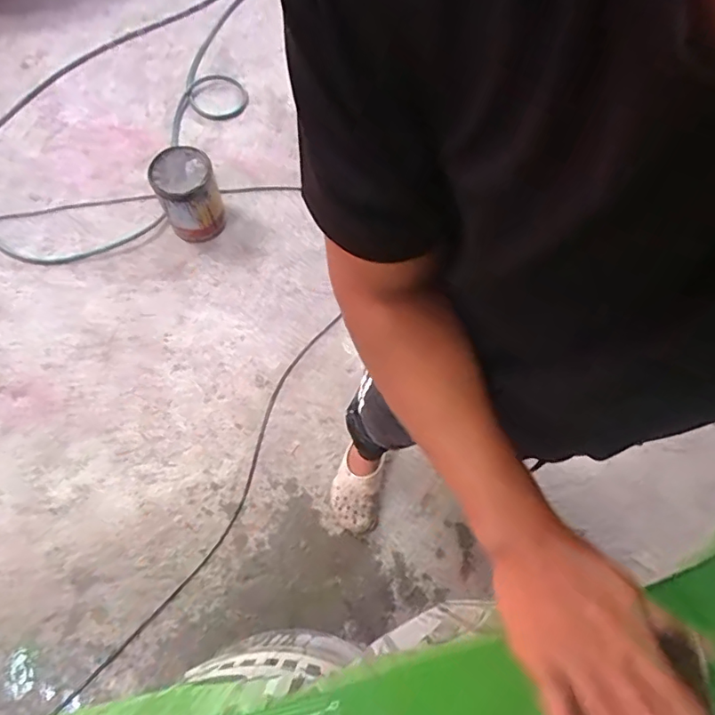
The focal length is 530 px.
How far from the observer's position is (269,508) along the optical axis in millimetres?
1229

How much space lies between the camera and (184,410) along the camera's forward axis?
128.5cm

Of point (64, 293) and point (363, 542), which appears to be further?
point (64, 293)

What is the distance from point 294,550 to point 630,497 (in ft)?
2.731

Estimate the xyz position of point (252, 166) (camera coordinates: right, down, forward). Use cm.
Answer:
(-31.8, -57.0, 157.4)

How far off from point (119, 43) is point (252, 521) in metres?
1.702

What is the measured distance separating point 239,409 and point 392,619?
0.605 metres

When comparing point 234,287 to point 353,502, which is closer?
point 353,502

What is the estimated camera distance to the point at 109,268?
4.697 feet

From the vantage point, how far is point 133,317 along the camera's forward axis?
1.397 meters

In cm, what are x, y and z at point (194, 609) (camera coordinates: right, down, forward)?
(-36.0, 55.5, 113.9)

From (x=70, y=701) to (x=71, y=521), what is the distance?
1.200 ft

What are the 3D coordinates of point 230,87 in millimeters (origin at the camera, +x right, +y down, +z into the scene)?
(-419, -887, 1729)

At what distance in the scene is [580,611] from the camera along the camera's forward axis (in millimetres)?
343

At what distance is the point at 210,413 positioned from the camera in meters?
1.292

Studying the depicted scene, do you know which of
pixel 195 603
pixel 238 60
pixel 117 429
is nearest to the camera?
pixel 195 603

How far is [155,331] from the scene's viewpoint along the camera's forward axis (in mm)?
1380

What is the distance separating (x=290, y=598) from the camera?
3.791 feet

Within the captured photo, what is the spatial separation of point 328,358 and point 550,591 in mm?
1069

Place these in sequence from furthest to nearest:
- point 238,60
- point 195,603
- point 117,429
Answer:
point 238,60 → point 117,429 → point 195,603

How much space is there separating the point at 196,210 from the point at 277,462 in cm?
67.8

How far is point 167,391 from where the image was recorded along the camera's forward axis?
1.301m

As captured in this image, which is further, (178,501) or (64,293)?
(64,293)
